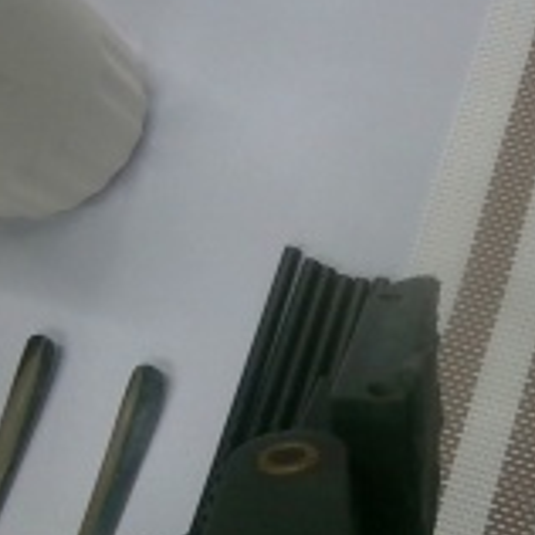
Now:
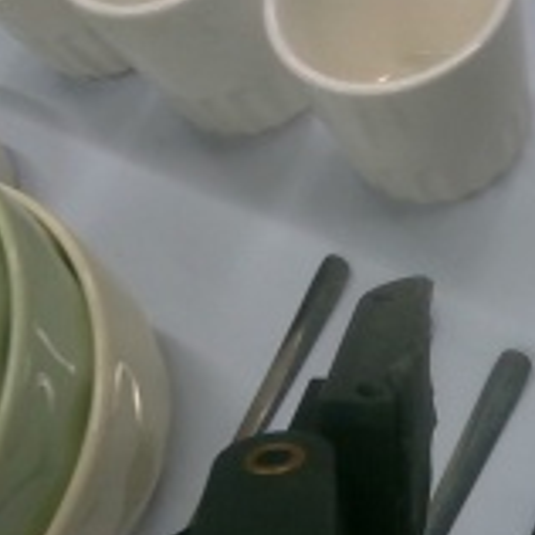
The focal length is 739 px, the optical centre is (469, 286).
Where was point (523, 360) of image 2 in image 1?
[156, 375]
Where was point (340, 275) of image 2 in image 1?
out of view
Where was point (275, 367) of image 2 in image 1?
out of view
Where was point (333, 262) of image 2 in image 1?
out of view
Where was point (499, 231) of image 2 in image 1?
[125, 236]
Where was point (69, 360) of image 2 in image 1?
out of view
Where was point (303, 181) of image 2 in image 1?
out of view
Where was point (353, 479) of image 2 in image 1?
on the gripper
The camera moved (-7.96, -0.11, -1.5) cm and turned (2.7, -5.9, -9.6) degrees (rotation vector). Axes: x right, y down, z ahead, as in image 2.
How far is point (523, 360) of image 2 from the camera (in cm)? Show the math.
Match in image 1: (156, 375)
Lens distortion: small
Corrected for the turn = (156, 375) rotated by (-2.7, 5.9, 9.6) degrees = (228, 361)
Shift in x = 228 - 523 = -295 px
Pixels from centre = 228 - 469 = -241 px
Depth = (focal length × move right - pixels from centre × move ahead) / shift = (739 × (-7.96) - (-241) × (-1.5)) / (-295) = (-5882.44 - 361.5) / (-295) = -6243.94 / (-295) = 21.2 cm
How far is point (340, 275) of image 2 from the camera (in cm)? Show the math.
Match in image 1: out of view, so can't triangulate
Depth ≈ 22.7 cm
